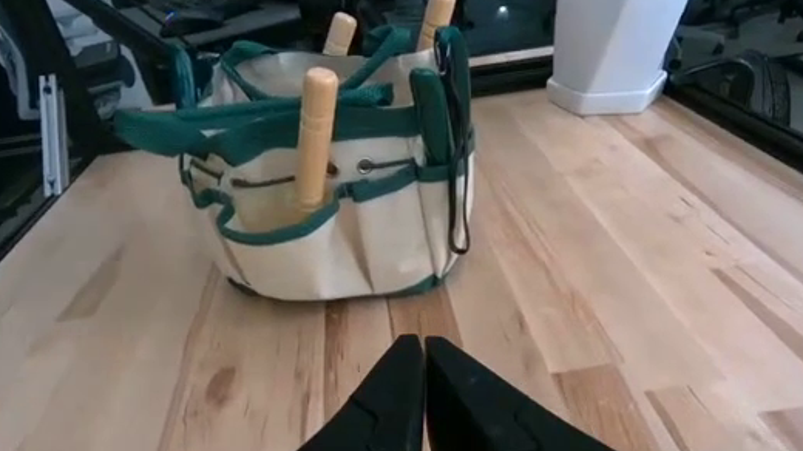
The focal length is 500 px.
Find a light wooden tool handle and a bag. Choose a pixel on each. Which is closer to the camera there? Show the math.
Light wooden tool handle: at (321, 79), depth ≈ 23.8 cm
Bag: at (377, 246), depth ≈ 31.2 cm
Depths: 23.8 < 31.2
Closer to the camera: light wooden tool handle
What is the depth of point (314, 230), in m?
0.287
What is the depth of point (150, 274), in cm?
42.1
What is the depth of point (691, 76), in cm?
55.4
